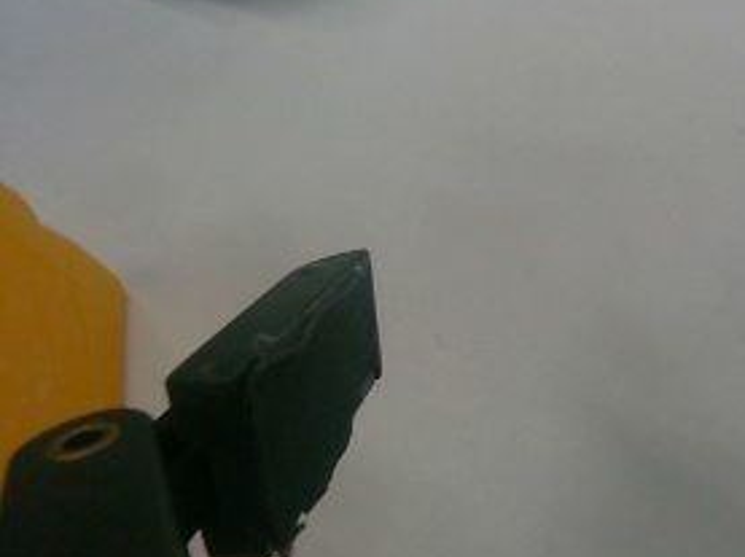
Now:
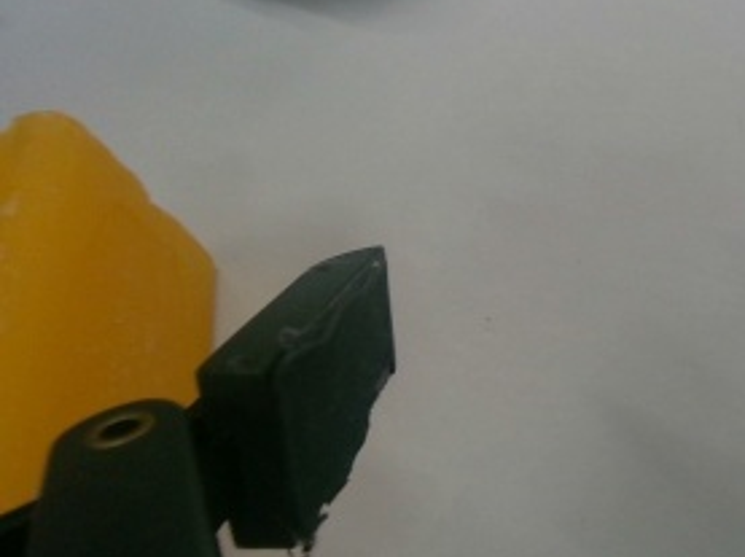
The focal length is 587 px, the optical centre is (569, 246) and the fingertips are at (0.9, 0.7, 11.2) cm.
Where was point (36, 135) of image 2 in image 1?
out of view
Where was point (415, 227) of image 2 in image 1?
[354, 239]
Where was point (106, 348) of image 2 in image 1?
out of view
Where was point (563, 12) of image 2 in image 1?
[505, 7]
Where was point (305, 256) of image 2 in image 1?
[229, 278]
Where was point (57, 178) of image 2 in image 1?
out of view
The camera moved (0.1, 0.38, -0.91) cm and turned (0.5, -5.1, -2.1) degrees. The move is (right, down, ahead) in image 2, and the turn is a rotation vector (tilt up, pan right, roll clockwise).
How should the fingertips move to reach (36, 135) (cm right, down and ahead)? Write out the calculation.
Match in image 1: out of view, so can't triangulate
Estimated depth: about 12.5 cm
Right of the camera: about -11.5 cm
Down from the camera: about -2.4 cm
From the fingertips = (right, down, depth) - fingertips = (-11.5, -2.4, 12.5) - (0.9, 0.7, 11.2) = (-12.4, -3.1, 1.3) cm
Between the fingers? no
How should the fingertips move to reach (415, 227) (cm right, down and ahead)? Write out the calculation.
Match in image 1: (354, 239)
Lens distortion: small
Corrected for the turn = (354, 239) rotated by (-0.5, 5.1, 2.1) degrees = (412, 238)
Disparity in y = 238 - 227 = 11 px
Pixels from centre = 238 - 246 = -8 px
Depth = (focal length * move down - pixels from centre * move ahead) / disparity = (587 * 0.38 - (-8) * (-0.91)) / 11 = (223.06 - 7.28) / 11 = 215.78 / 11 = 19.6 cm
Right of the camera = (x - centre x) * depth / focal length = (415 - 569) * 19.6 / 587 = -5.1 cm
Down from the camera = (y - centre y) * depth / focal length = (227 - 246) * 19.6 / 587 = -0.6 cm
From the fingertips = (right, down, depth) - fingertips = (-5.1, -0.6, 19.6) - (0.9, 0.7, 11.2) = (-6.0, -1.3, 8.4) cm
Between the fingers? no
